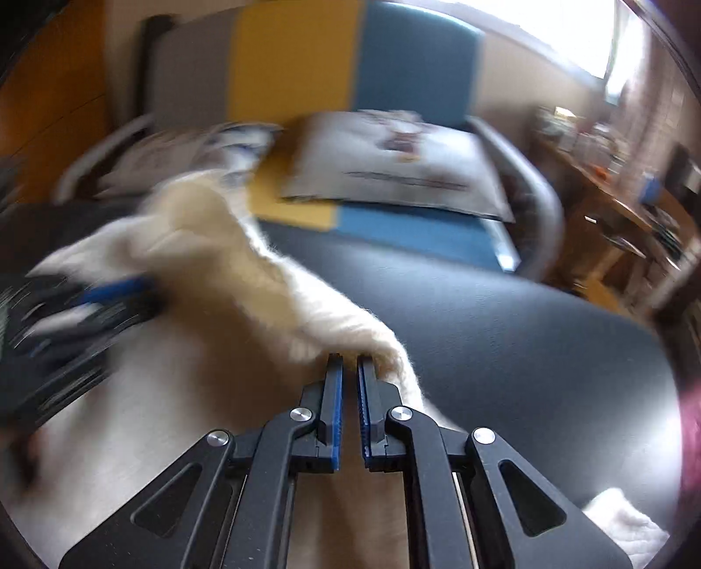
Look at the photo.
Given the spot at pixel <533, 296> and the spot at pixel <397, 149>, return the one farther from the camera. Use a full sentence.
Of the spot at pixel <533, 296> and the spot at pixel <397, 149>, the one farther from the camera is the spot at pixel <397, 149>.
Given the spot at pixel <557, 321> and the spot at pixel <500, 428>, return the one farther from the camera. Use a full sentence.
Of the spot at pixel <557, 321> and the spot at pixel <500, 428>, the one farther from the camera is the spot at pixel <557, 321>.
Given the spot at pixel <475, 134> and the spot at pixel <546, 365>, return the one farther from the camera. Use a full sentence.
Of the spot at pixel <475, 134> and the spot at pixel <546, 365>, the one farther from the camera is the spot at pixel <475, 134>.
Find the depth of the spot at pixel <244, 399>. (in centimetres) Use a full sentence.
The spot at pixel <244, 399> has a depth from the camera of 12.1 cm.
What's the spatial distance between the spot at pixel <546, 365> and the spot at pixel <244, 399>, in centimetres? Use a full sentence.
A string stretched from the spot at pixel <546, 365> to the spot at pixel <244, 399> would measure 20.6 cm.
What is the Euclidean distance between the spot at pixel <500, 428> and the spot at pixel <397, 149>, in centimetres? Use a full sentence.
The Euclidean distance from the spot at pixel <500, 428> to the spot at pixel <397, 149> measures 57.1 cm.
